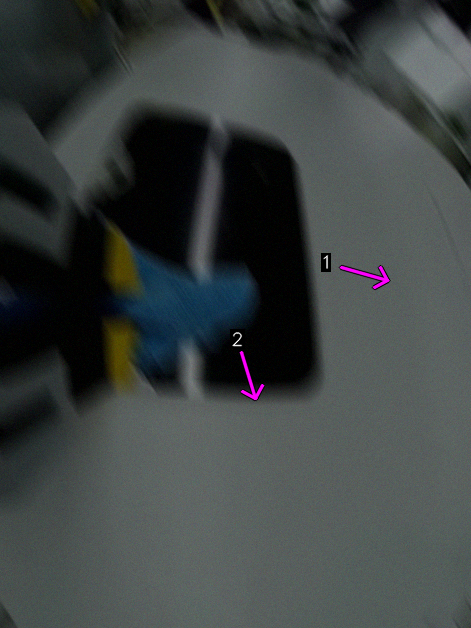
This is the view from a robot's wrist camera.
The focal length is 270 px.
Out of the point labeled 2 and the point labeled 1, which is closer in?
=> Between the point labeled 2 and the point labeled 1, the lens is nearest to the point labeled 2.
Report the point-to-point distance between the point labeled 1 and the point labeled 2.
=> The distance separating the point labeled 1 and the point labeled 2 is roughly 183 mm.
